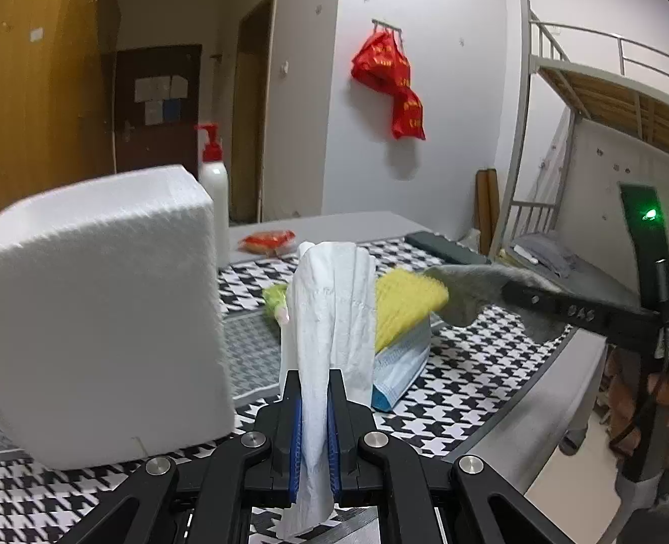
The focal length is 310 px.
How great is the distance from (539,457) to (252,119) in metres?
2.925

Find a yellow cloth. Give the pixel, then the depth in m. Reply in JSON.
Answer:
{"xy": [406, 306], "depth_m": 0.266}

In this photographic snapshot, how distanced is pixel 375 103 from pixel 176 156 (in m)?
2.832

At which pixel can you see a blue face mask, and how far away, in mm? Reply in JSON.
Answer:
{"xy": [396, 372], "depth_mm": 239}

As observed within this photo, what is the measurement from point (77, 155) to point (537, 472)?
7.010ft

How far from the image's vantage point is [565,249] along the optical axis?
1.531m

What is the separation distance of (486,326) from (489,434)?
0.168 m

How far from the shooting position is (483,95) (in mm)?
1837

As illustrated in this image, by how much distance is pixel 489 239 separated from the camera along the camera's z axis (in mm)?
2277

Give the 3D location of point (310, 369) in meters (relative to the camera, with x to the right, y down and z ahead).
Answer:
(-0.009, 0.037, 0.112)

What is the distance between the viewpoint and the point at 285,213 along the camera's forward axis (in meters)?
1.910

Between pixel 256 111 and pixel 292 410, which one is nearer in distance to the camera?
pixel 292 410

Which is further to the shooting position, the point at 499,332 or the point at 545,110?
the point at 545,110

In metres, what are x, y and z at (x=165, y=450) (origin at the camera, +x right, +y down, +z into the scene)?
(-0.112, 0.118, 0.160)

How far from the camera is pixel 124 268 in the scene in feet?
0.357

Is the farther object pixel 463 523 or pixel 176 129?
pixel 176 129

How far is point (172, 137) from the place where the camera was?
3.100 m

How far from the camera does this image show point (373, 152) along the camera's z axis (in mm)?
1565

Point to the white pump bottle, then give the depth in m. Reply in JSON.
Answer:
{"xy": [215, 170], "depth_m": 0.363}

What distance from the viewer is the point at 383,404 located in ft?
0.734

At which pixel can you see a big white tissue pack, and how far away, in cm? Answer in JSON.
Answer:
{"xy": [79, 321], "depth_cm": 10.3}
